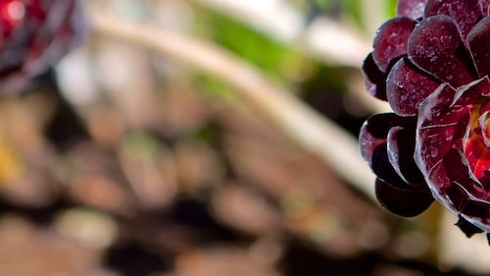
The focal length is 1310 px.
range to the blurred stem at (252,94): 878 millimeters
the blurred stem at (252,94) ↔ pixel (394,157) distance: 342 millimeters
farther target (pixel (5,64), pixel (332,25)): pixel (332,25)
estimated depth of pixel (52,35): 739 millimeters
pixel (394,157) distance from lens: 539 millimeters
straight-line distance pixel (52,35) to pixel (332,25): 295 millimeters
